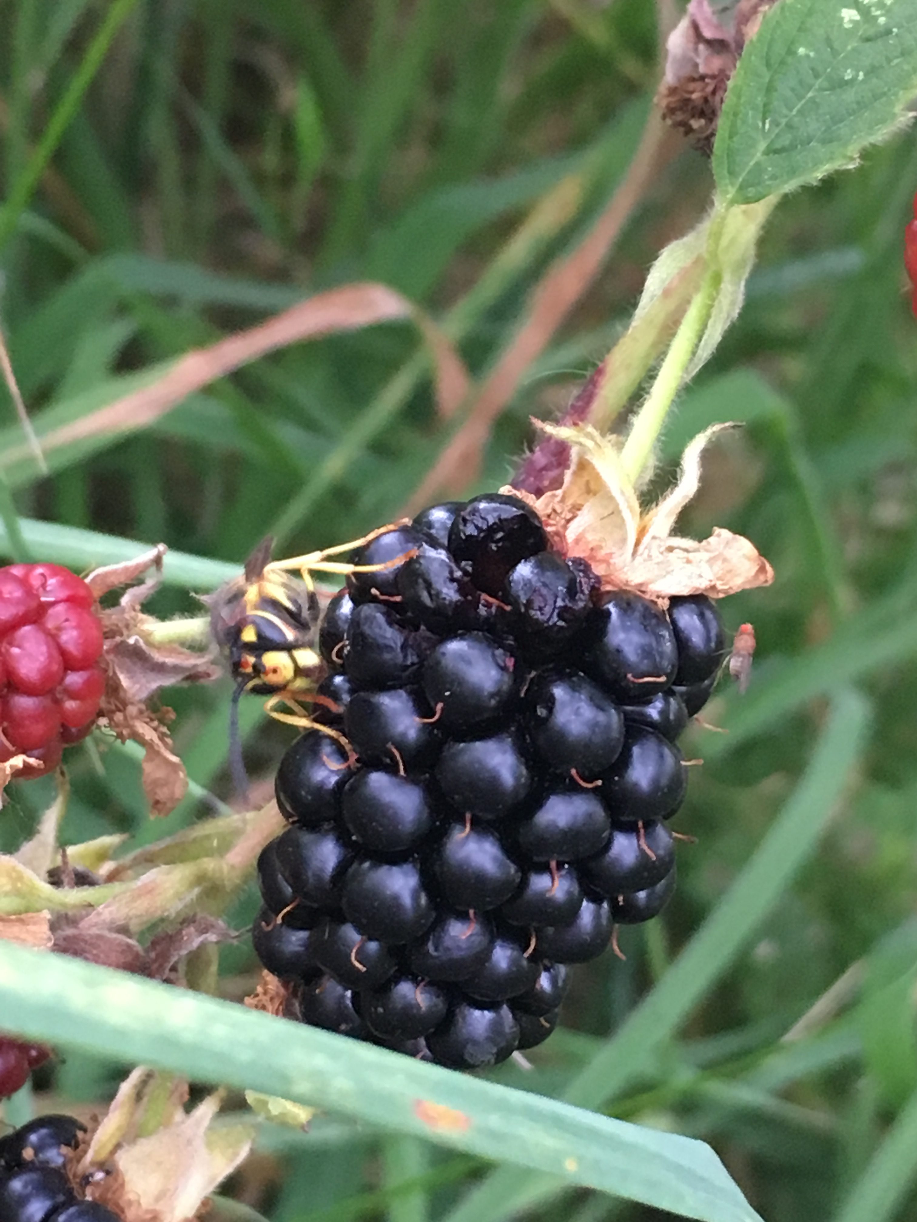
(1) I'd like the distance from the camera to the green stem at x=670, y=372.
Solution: The range from the camera to the green stem at x=670, y=372 is 3.4 inches.
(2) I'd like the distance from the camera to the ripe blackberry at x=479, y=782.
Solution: The range from the camera to the ripe blackberry at x=479, y=782 is 3.0 inches.
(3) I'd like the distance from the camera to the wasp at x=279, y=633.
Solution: The range from the camera to the wasp at x=279, y=633 is 3.3 inches.
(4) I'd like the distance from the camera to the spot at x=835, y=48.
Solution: The range from the camera to the spot at x=835, y=48 is 3.3 inches.
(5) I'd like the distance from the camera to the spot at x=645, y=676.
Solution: The range from the camera to the spot at x=645, y=676 is 3.1 inches.
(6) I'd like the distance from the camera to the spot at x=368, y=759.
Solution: The range from the camera to the spot at x=368, y=759 is 3.1 inches.
